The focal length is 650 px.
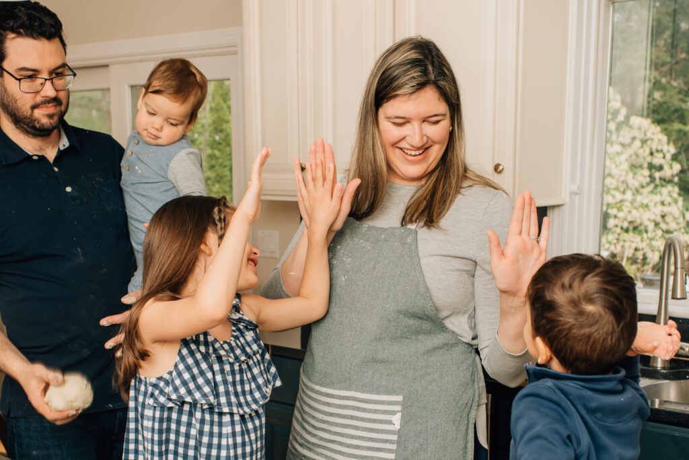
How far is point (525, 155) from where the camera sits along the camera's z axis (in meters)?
1.95

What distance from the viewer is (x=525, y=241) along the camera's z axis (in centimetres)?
114

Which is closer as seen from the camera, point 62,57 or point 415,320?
point 415,320

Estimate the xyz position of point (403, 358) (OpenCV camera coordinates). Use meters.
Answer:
(0.12, 0.25, 1.29)

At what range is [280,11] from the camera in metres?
2.19

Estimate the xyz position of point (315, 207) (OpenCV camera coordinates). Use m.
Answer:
(-0.06, -0.05, 1.34)

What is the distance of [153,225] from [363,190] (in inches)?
17.6

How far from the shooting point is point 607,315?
1.04 meters

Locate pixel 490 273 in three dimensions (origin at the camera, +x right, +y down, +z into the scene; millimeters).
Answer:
(282, 83, 1263)

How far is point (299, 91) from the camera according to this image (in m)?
2.19

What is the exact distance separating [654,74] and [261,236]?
164cm

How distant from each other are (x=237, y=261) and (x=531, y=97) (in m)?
1.17

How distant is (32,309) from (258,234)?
4.45ft

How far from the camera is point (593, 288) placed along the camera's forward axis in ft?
3.42

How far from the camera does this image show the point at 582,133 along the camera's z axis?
88.9 inches

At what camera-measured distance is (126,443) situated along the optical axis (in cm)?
137

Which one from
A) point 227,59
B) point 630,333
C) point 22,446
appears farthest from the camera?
point 227,59

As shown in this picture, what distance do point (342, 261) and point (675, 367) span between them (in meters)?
1.23

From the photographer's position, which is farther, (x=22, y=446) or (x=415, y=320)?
(x=22, y=446)

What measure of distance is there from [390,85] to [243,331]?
60 centimetres

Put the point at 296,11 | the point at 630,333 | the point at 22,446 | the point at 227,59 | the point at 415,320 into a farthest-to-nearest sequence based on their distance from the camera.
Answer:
the point at 227,59
the point at 296,11
the point at 22,446
the point at 415,320
the point at 630,333

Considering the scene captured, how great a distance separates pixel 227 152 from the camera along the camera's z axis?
3006mm

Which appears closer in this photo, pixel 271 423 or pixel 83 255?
pixel 83 255
